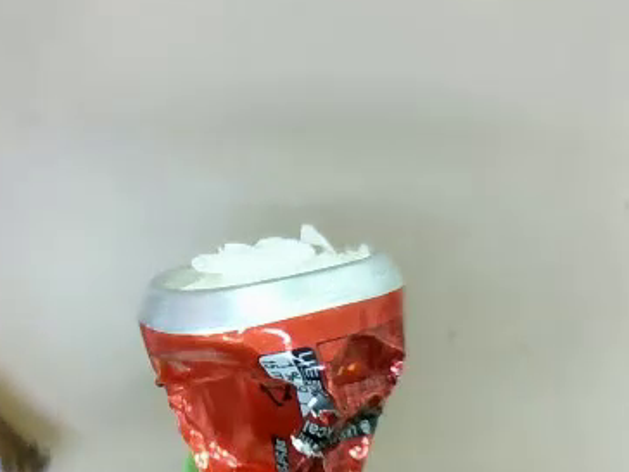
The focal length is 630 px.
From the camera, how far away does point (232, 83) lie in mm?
246

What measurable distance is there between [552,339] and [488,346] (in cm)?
3.2

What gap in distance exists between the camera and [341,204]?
0.829ft

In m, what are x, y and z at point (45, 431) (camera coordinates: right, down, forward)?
(-0.115, 0.083, 0.243)

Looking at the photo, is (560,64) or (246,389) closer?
(246,389)

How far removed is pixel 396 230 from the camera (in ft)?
0.839

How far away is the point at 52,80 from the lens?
0.237 metres

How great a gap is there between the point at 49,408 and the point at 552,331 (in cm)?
22.4

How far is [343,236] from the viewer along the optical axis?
0.253m

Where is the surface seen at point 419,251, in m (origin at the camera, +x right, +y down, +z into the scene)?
(0.043, 0.006, 0.257)

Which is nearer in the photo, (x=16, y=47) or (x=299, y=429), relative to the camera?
(x=299, y=429)

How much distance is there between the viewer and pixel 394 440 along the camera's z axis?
0.260 meters

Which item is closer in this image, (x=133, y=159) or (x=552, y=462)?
(x=133, y=159)

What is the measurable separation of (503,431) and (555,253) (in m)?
0.083

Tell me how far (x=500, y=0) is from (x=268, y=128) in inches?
4.67

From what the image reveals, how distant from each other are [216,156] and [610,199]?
0.579 ft

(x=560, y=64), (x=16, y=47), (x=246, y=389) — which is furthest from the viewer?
(x=560, y=64)

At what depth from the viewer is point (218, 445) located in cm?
10.9

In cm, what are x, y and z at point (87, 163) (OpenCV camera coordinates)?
(-9.1, -3.1, 24.0)

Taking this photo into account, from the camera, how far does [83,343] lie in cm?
24.3

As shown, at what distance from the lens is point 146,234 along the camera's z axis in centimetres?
24.5

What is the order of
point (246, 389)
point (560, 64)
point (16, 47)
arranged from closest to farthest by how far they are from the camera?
point (246, 389), point (16, 47), point (560, 64)

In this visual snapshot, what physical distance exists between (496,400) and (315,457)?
17.8cm
